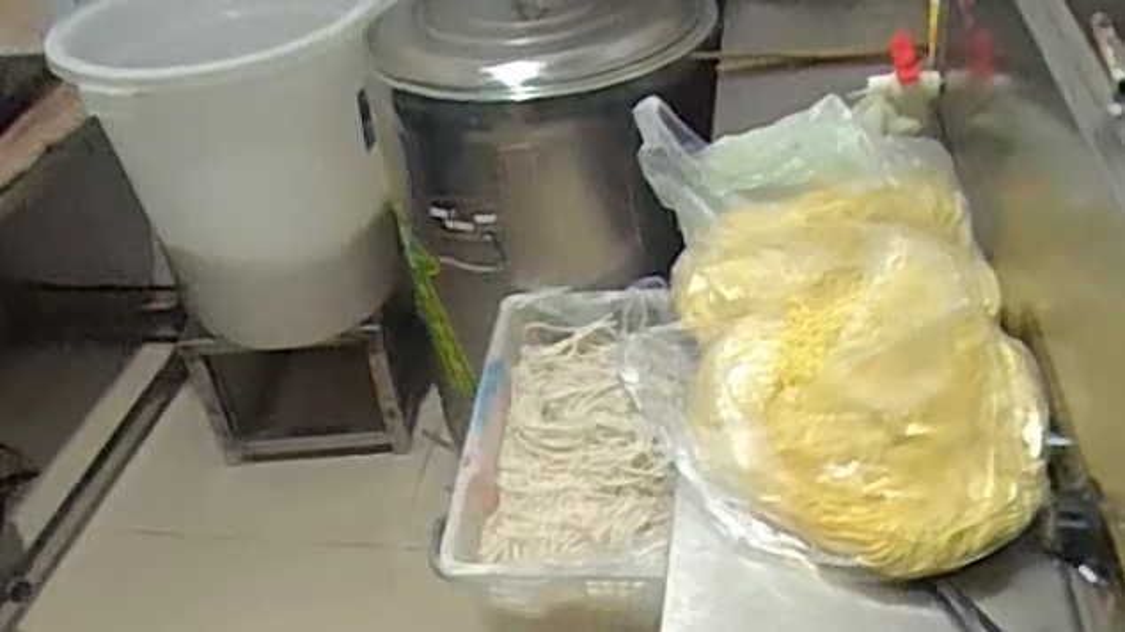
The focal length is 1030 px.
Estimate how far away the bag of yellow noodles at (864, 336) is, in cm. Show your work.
Edges: (837, 95), (837, 564)
Real size ≈ 33.4 cm
Size in pixels = 564 - 95 = 469 px
Distance = focal length × real size / size in pixels = 1030 × 33.4 / 469 = 73.4 cm
